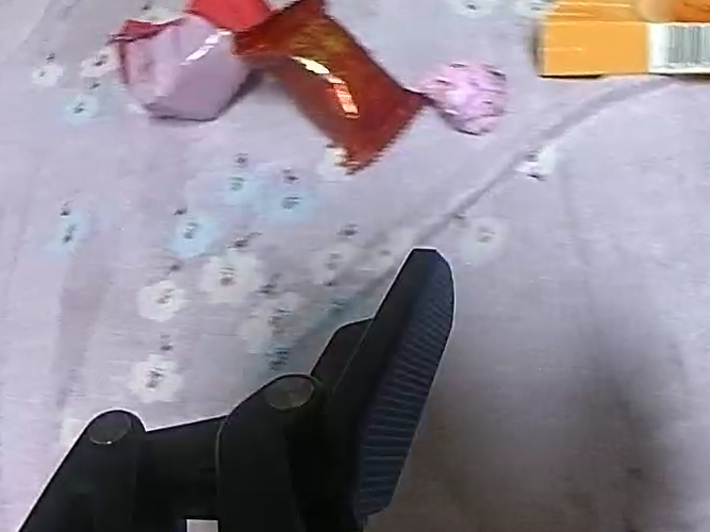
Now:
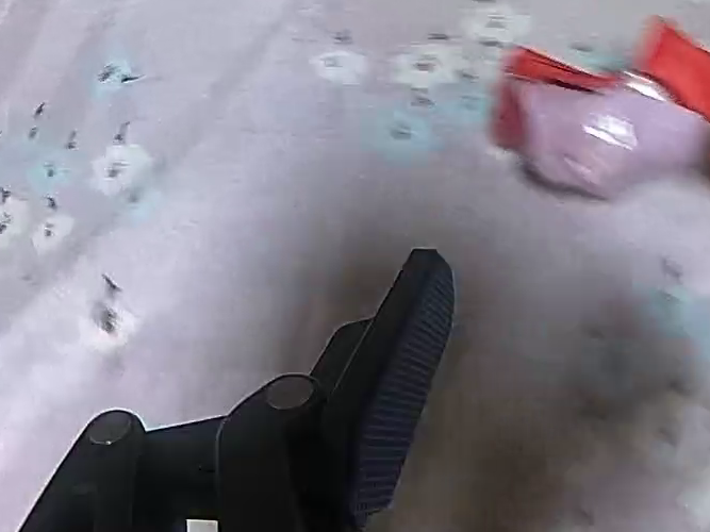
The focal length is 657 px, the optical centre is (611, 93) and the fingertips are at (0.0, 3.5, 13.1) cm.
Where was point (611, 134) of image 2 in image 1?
[167, 60]
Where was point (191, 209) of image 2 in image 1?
out of view
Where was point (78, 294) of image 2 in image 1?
out of view
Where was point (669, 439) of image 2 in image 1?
[229, 285]
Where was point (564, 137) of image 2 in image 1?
[143, 73]
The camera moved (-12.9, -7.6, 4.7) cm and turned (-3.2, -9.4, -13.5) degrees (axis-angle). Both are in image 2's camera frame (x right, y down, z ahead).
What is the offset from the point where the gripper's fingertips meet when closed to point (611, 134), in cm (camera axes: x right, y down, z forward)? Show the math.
In image 1: (167, 60)
Lens distortion: too large to triangulate
Estimated depth ≈ 19.5 cm
Right of the camera = (x - centre x) · depth / focal length = (611 - 611) · 19.5 / 657 = 0.0 cm
Down from the camera = (y - centre y) · depth / focal length = (134 - 93) · 19.5 / 657 = 1.2 cm
Offset = (right, down, depth) - fingertips = (0.0, 1.2, 19.5) - (0.0, 3.5, 13.1) = (0.0, -2.3, 6.4) cm
Between the fingers? no
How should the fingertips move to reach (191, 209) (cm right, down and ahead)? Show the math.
In image 1: out of view, so can't triangulate
Estimated depth ≈ 18.9 cm
Right of the camera ≈ -14.4 cm
Down from the camera ≈ 4.0 cm
Offset = (right, down, depth) - fingertips = (-14.4, 4.0, 18.9) - (0.0, 3.5, 13.1) = (-14.4, 0.5, 5.8) cm
Between the fingers? no
